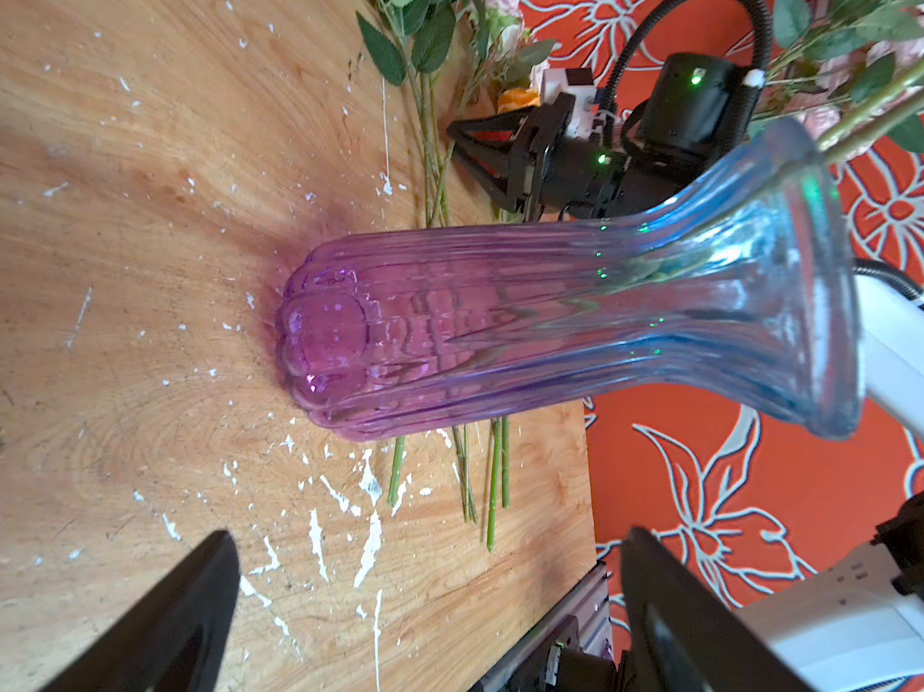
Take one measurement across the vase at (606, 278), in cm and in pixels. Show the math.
Actual size ≈ 21.1 cm
Opposite edges: (288, 280), (852, 278)
Size in pixels = sqrt((852 - 288)^2 + (280 - 278)^2) = 564 px
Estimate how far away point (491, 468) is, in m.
0.422
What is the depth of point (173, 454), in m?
0.181
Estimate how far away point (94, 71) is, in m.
0.173
